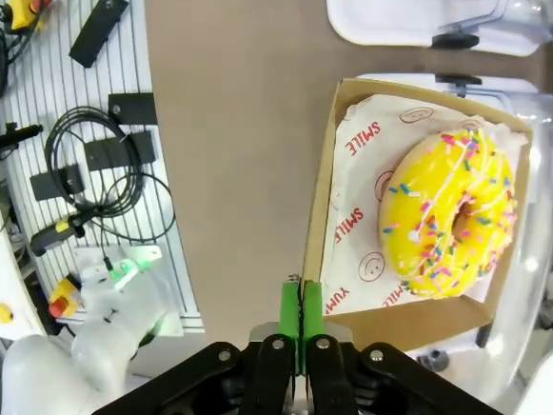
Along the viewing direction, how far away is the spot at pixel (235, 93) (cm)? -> 43.3cm
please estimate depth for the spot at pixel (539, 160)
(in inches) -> 15.8in
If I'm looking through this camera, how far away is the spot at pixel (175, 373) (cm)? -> 8.8cm
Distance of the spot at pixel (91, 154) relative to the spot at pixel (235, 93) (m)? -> 0.365m
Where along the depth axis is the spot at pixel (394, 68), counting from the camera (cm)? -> 40.1cm
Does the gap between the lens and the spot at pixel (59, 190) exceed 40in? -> No
